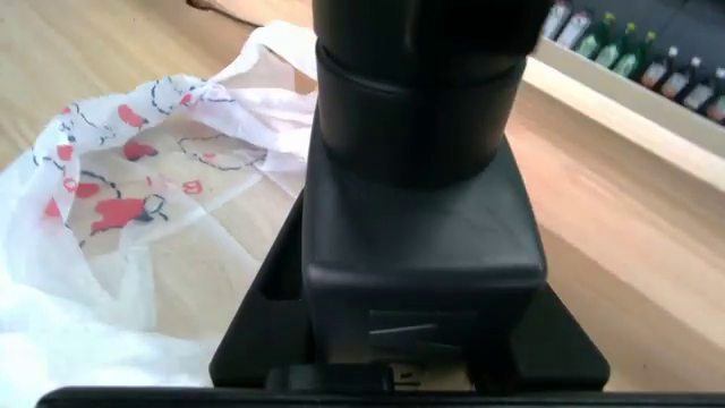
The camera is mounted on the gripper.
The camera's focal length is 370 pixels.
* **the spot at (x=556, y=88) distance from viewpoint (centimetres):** 28.1
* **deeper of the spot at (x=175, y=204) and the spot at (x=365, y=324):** spot at (x=175, y=204)
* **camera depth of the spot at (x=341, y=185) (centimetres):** 6.8
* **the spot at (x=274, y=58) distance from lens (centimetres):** 34.6
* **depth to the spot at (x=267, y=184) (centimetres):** 35.6
